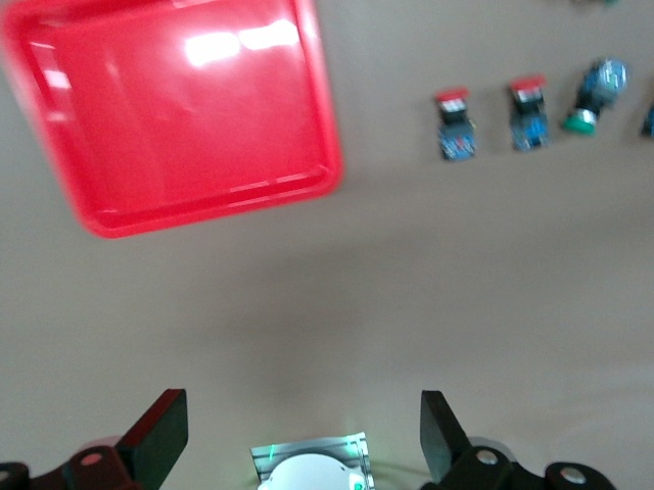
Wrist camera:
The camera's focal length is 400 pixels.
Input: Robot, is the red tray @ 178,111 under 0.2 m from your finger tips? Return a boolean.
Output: false
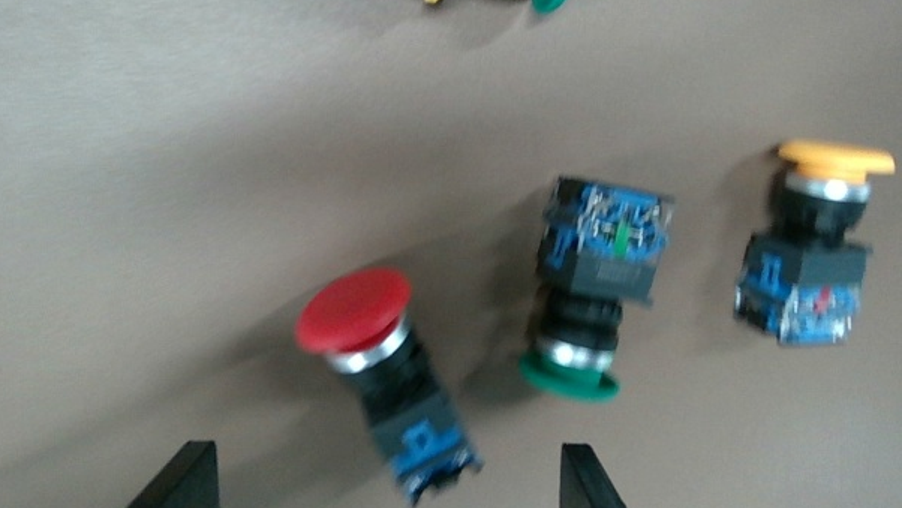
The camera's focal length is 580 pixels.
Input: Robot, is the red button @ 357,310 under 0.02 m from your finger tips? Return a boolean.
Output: false
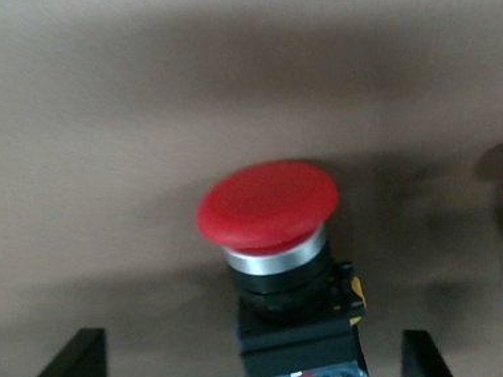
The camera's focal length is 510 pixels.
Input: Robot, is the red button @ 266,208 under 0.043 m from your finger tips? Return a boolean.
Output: false
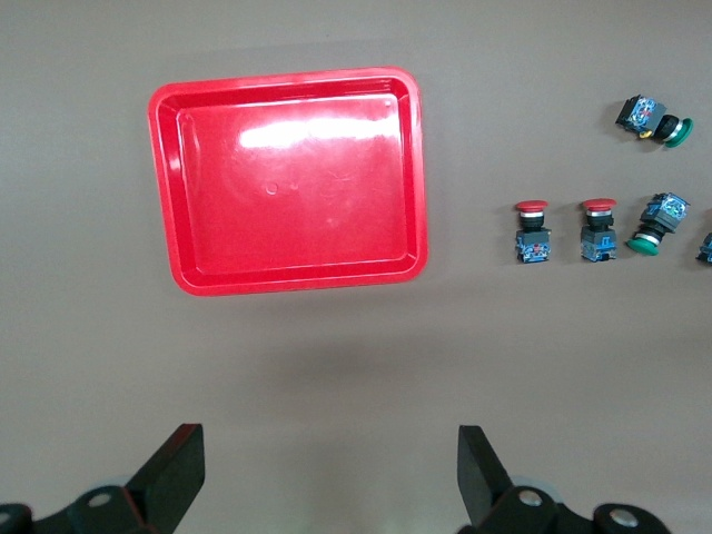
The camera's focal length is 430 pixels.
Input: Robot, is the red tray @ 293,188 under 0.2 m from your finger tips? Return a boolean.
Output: false
